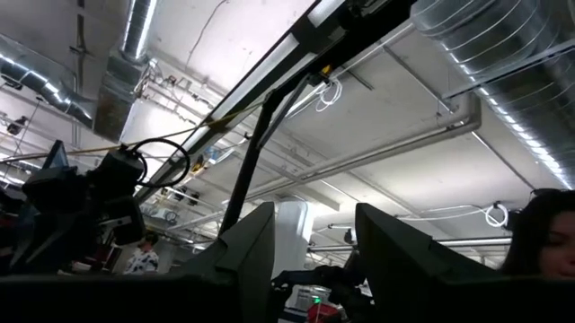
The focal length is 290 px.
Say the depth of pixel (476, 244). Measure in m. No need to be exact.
4.14 m from the camera.
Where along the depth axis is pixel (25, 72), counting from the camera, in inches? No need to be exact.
I'd estimate 126 in.
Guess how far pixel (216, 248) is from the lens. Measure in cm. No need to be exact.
It's 7 cm away.
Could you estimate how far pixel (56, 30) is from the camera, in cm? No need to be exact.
286 cm.
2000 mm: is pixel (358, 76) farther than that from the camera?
Yes
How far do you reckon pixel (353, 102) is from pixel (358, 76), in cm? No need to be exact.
Best guess: 32 cm.
